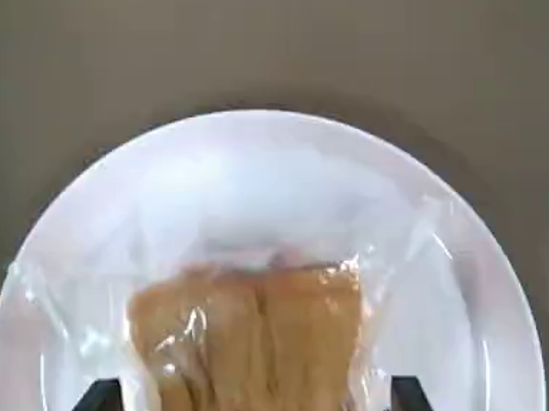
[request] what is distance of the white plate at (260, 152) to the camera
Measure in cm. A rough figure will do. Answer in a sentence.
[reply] The image puts the white plate at (260, 152) at a depth of 19 cm.
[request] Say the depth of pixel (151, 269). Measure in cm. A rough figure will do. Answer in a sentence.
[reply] Relative to the camera, pixel (151, 269) sits at a depth of 20 cm.
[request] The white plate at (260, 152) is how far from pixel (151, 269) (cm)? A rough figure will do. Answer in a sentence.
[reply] Pixel (151, 269) and the white plate at (260, 152) sit about 6 cm from each other.
